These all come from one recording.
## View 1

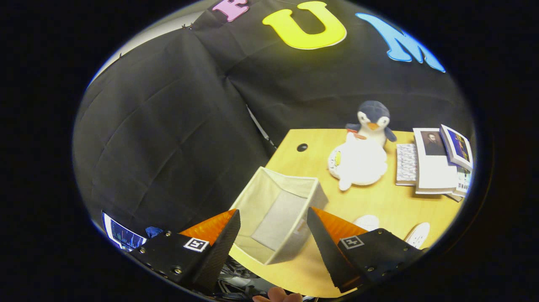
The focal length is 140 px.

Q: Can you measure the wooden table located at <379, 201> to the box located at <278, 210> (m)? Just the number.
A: 0.336
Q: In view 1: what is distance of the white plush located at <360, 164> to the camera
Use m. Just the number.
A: 0.326
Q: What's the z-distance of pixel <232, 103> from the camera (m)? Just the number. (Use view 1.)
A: 0.870
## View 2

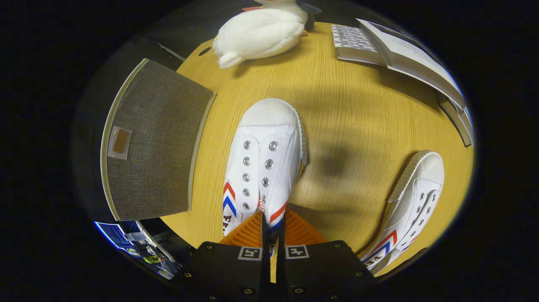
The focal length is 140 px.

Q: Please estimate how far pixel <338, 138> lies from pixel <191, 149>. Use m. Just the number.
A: 0.236
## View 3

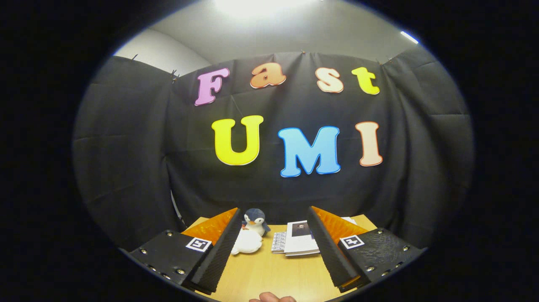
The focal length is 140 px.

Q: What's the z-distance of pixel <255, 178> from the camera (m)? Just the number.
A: 0.796
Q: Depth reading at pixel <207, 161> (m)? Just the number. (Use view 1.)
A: 0.827
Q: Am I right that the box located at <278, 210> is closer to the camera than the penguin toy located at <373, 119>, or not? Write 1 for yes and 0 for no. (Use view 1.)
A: 0
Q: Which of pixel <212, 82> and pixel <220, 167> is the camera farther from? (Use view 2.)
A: pixel <212, 82>
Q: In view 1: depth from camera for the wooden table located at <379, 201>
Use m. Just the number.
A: 0.303
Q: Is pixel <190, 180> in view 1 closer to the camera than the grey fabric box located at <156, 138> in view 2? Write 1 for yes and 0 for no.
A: 0
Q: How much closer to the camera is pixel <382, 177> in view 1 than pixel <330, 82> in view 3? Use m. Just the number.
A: 0.352
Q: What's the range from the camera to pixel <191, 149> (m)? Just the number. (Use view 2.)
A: 0.216
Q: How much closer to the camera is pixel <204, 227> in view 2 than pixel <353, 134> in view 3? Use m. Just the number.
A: 0.491
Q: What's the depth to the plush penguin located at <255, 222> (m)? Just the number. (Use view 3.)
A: 0.570
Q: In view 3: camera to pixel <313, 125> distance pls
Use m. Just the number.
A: 0.735
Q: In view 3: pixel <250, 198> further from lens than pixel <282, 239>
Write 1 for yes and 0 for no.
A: 1
